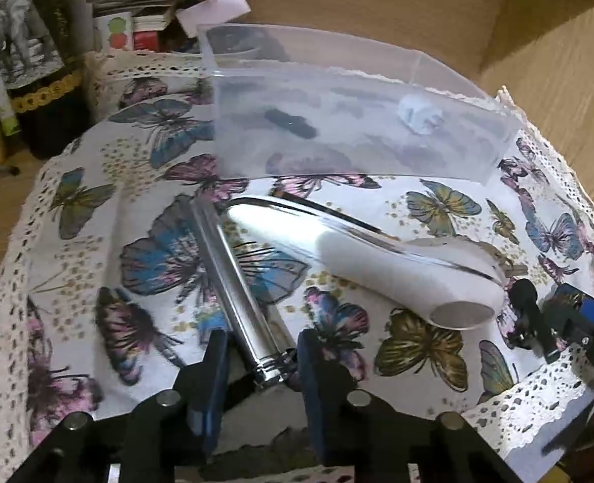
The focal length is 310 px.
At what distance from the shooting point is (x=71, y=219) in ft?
0.485

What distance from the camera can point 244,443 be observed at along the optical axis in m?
0.096

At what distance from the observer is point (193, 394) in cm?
7.5

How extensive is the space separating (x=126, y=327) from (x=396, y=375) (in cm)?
12.1

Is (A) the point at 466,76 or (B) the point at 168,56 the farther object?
(A) the point at 466,76

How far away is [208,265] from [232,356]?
4.5cm

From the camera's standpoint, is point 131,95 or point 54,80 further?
point 131,95

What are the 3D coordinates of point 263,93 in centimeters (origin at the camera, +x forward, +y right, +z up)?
(14.7, -1.6, 7.7)

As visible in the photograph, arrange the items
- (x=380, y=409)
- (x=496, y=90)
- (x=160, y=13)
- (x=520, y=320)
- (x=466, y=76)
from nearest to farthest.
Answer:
(x=380, y=409)
(x=520, y=320)
(x=160, y=13)
(x=496, y=90)
(x=466, y=76)

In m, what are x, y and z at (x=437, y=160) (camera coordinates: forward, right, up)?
(0.225, 0.112, 0.065)

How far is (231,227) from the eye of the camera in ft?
0.544

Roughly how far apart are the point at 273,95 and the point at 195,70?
0.167 metres

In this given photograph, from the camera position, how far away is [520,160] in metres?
0.338

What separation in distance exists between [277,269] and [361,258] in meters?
0.042

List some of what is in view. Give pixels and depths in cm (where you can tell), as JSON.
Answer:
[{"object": "butterfly cloth", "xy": [72, 258], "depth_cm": 12.9}, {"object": "clear plastic bin", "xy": [346, 132]}, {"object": "chrome tube", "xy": [237, 294], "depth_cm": 13.2}]

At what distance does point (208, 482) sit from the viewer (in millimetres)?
82

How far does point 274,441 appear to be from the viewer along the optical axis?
9.9cm

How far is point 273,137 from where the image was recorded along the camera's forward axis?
0.174 m
